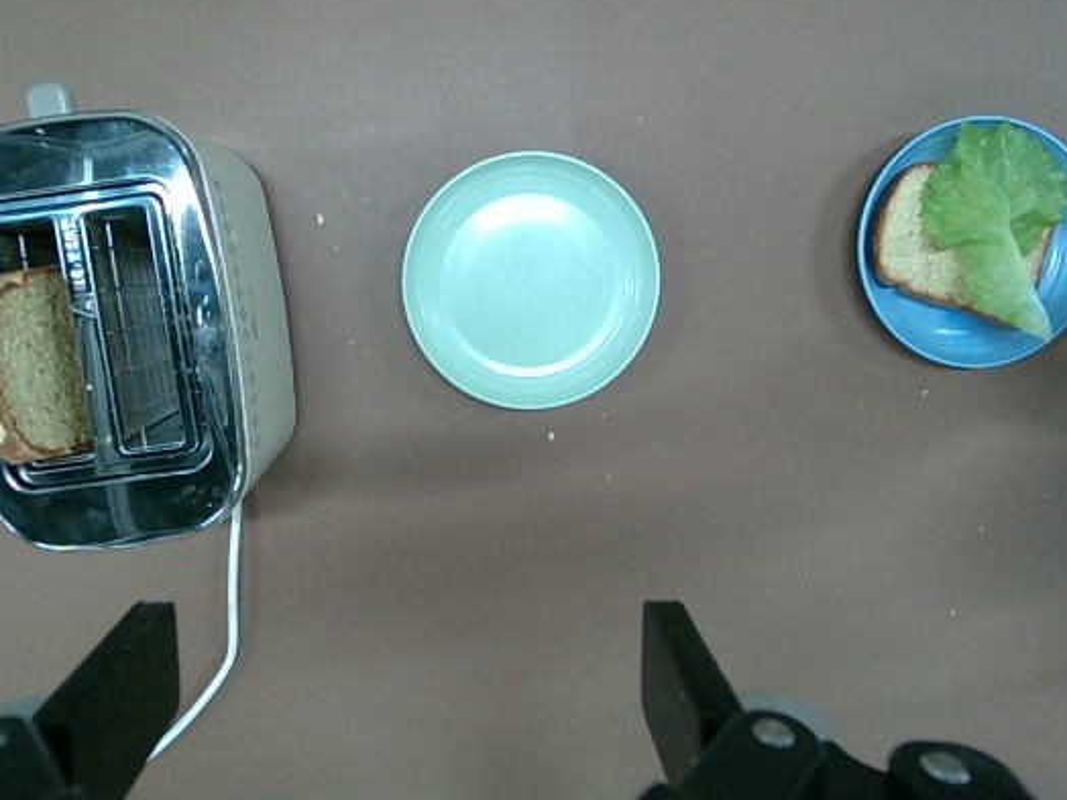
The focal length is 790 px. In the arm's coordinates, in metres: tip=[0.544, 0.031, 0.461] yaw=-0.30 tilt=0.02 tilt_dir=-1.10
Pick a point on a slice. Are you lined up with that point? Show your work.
Slice: pixel (19, 353)
Where the gripper would land: (441, 340)
Offset right in the image: about -0.223 m
Offset up in the image: about 0.022 m
Image right, in the arm's axes = (cos(yaw), sin(yaw)) = (cos(-0.30), sin(-0.30)) = (0.955, -0.296)
Image up, in the arm's axes = (-sin(yaw), cos(yaw)) = (0.296, 0.955)
Move = offset right * image right + offset up * image up = -0.223 * (0.955, -0.296) + 0.022 * (0.296, 0.955) = (-0.206, 0.087) m
Target = tip + move = (0.544, 0.031) + (-0.206, 0.087) = (0.338, 0.118) m
Distance to move = sqrt((-0.206)^2 + 0.087^2) = 0.224 m
Lined up (within 0.02 m)? 0.224 >= 0.02, so no
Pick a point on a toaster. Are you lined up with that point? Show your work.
Toaster: pixel (151, 218)
Where the gripper would land: (441, 340)
Offset right in the image: about -0.156 m
Offset up in the image: about 0.093 m
Image right, in the arm's axes = (cos(yaw), sin(yaw)) = (cos(-0.30), sin(-0.30)) = (0.955, -0.296)
Image up, in the arm's axes = (-sin(yaw), cos(yaw)) = (0.296, 0.955)
Move = offset right * image right + offset up * image up = -0.156 * (0.955, -0.296) + 0.093 * (0.296, 0.955) = (-0.121, 0.135) m
Target = tip + move = (0.544, 0.031) + (-0.121, 0.135) = (0.423, 0.166) m
Distance to move = sqrt((-0.121)^2 + 0.135^2) = 0.181 m
Lined up (within 0.02 m)? 0.181 >= 0.02, so no
